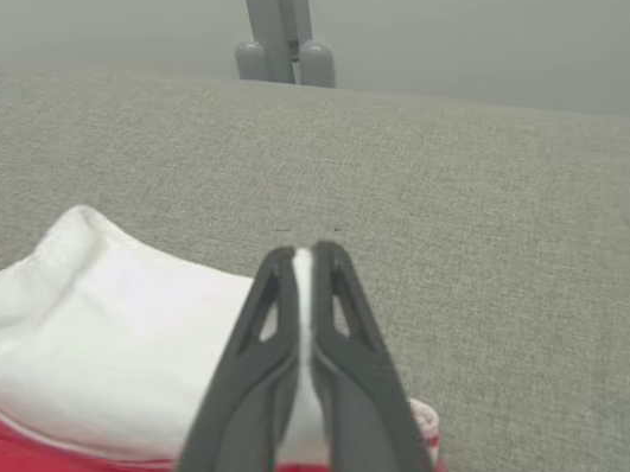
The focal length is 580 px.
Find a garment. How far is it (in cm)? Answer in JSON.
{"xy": [77, 340], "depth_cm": 13.7}
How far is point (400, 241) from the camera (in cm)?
24.6
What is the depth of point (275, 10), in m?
0.614
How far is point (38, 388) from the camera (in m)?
0.135
